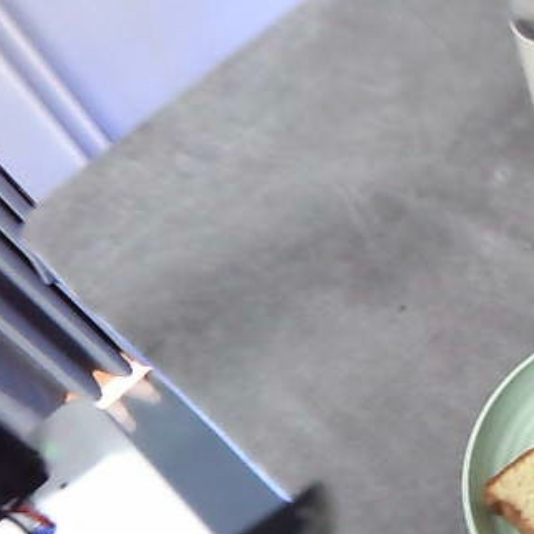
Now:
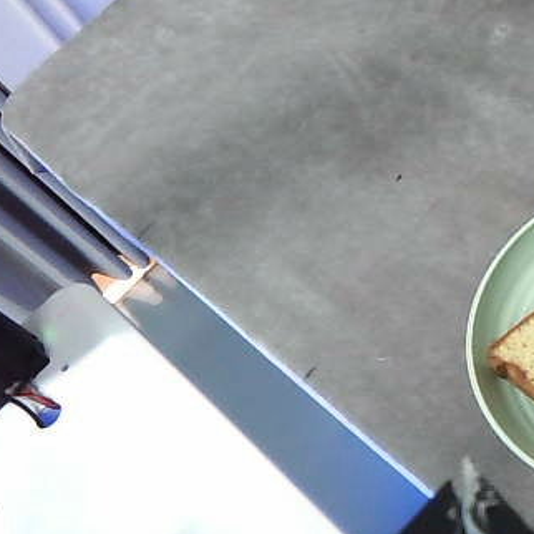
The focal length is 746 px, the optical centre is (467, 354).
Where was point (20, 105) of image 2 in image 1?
[40, 221]
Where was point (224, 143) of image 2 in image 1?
[236, 267]
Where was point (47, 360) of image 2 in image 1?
[46, 477]
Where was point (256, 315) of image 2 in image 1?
[256, 439]
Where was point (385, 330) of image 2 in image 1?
[383, 460]
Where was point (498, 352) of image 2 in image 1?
[493, 489]
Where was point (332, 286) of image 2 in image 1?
[333, 412]
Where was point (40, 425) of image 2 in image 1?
out of view
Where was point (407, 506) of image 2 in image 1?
out of view
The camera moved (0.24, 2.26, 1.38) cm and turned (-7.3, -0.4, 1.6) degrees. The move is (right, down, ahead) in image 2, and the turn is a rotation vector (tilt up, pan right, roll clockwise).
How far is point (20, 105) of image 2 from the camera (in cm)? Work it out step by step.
Match in image 1: (40, 221)
Lens distortion: small
With the camera's turn undone = (40, 221) rotated by (7.3, 0.4, -1.6) degrees = (29, 133)
Shift in y = 133 - 105 = 28 px
Pixels from centre = 133 - 354 = -221 px
Depth = (focal length * move down - pixels from centre * move ahead) / shift = (746 * 2.26 - (-221) * 1.38) / 28 = (1685.96 - (-304.98)) / 28 = 1990.94 / 28 = 71.1 cm
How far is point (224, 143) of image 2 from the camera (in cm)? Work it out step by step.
Match in image 1: (236, 267)
Lens distortion: small
With the camera's turn undone = (236, 267) rotated by (7.3, 0.4, -1.6) degrees = (233, 176)
Shift in y = 176 - 143 = 33 px
Pixels from centre = 176 - 354 = -178 px
Depth = (focal length * move down - pixels from centre * move ahead) / shift = (746 * 2.26 - (-178) * 1.38) / 33 = (1685.96 - (-245.64)) / 33 = 1931.6 / 33 = 58.5 cm
